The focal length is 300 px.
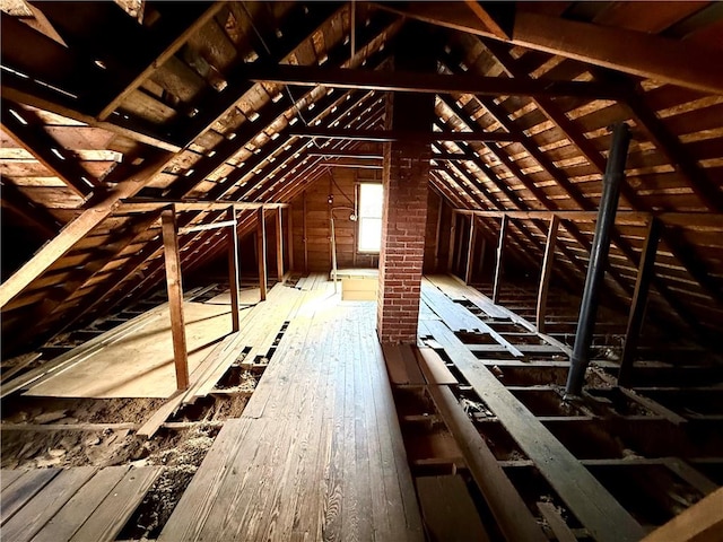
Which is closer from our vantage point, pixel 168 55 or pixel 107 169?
pixel 168 55

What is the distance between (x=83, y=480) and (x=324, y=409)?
1516 millimetres

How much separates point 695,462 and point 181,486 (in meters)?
3.40

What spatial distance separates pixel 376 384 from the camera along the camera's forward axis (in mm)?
2742

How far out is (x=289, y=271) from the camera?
24.8 feet

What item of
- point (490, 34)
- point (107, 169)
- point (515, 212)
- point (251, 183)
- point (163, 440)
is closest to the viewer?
point (490, 34)

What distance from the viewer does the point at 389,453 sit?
199 centimetres

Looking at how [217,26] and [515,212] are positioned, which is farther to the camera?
[515,212]

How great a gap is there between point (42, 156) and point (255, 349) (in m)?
2.48

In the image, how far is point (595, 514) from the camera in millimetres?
1671

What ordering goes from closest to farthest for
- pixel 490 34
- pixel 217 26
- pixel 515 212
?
pixel 490 34
pixel 217 26
pixel 515 212

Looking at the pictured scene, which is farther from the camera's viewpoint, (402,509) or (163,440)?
(163,440)

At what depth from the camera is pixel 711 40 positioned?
90cm

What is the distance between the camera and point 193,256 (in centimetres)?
548

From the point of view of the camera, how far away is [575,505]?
1717 millimetres

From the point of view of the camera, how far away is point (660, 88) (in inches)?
77.6

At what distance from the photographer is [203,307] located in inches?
199

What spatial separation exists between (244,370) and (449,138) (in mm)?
3256

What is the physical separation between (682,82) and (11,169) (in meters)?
3.16

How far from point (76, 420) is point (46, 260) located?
1.56 meters

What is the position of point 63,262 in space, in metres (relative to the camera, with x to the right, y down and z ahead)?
(-2.36, -0.07, 2.40)

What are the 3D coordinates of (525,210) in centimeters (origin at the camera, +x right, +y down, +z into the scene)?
(251, -92, 461)

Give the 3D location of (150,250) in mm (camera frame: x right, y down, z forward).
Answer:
(-2303, -228, 3303)
